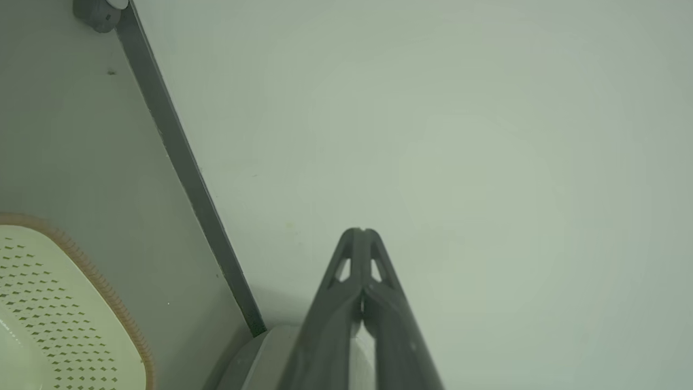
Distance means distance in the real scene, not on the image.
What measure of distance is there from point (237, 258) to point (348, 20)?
55.7cm

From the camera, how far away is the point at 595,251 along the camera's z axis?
0.591 meters

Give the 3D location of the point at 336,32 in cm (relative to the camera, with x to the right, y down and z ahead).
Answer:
(-1.5, -24.6, 50.6)

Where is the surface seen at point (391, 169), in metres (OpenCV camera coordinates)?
(0.081, -0.044, 0.596)

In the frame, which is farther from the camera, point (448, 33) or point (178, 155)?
point (178, 155)

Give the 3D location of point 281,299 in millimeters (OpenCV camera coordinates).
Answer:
(-159, 260, 810)

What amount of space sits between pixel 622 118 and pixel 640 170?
0.099 meters

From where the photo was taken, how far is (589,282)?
62.6 centimetres

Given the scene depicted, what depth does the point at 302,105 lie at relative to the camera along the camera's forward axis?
1.874ft

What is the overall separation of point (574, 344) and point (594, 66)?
59.8 cm

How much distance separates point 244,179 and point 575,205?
615 millimetres

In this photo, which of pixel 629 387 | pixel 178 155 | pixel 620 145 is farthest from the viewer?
pixel 629 387

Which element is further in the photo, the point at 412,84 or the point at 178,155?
the point at 178,155

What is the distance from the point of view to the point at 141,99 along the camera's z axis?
0.602 metres

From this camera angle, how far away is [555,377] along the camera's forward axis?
0.767 metres

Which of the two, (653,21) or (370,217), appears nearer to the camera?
(653,21)

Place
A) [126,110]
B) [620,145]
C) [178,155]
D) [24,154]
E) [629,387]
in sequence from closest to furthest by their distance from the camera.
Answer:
[24,154]
[620,145]
[126,110]
[178,155]
[629,387]

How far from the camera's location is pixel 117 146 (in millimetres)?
549

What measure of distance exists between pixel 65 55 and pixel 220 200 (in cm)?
34.3

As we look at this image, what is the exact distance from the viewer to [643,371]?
0.701m

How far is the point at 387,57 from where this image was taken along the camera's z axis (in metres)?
0.510

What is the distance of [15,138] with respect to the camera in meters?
0.405

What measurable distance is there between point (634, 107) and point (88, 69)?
0.832m
